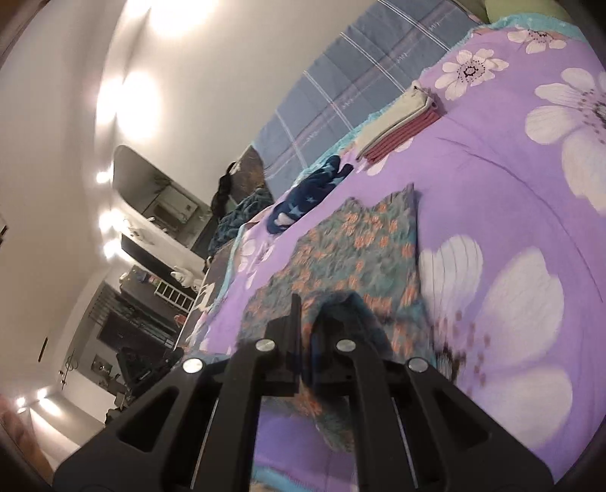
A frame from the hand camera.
Operator: quick q: pixel (410, 247) under 10 cm from the cam? (yes/no)
Robot: No.
Operator: How far back from the lens is pixel (233, 348)? A rough figure will do. Tell me briefly.
Robot: Looks like 58 cm.
Operator: what is distance of pixel (115, 335) to the camera
A rough figure will do. Tell me briefly.
Robot: Its depth is about 394 cm.
Operator: Give the depth of pixel (447, 158) relative to the camera. A rough figure will do. Tell me briefly.
Robot: I'd estimate 27 cm.
Operator: How do pixel (256, 125) and pixel (219, 165) compare, which is closer to the camera? Tell me briefly.
Robot: Pixel (256, 125) is closer to the camera.
